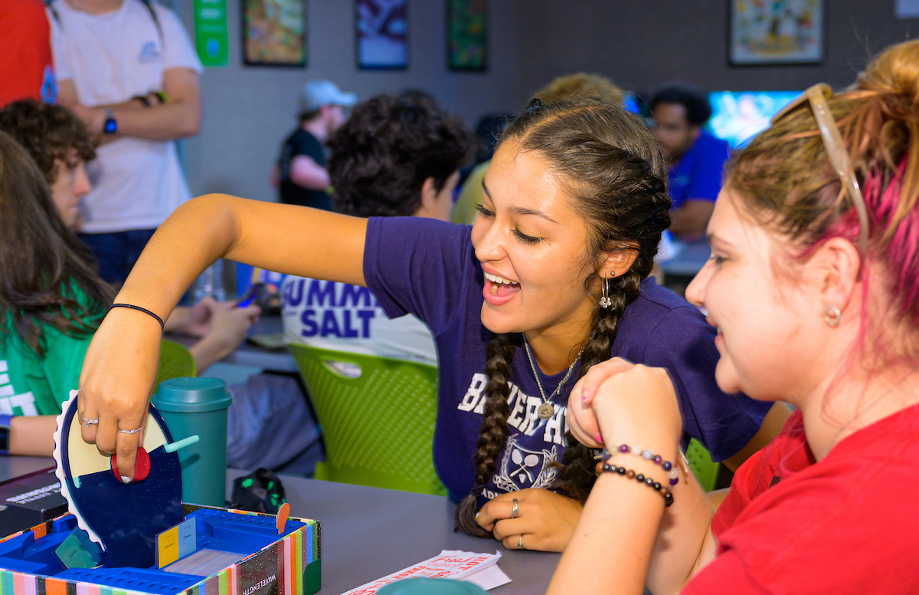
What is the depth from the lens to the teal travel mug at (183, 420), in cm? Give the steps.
Edge pixels: (197, 377), (187, 502)
Physical size across the view ≈ 16.9 cm
Apparent size = sqrt((197 - 187)^2 + (502 - 377)^2) = 125 px
Focal length ≈ 810 px
Distance = focal length * physical size / apparent size = 810 * 16.9 / 125 = 109.5 cm
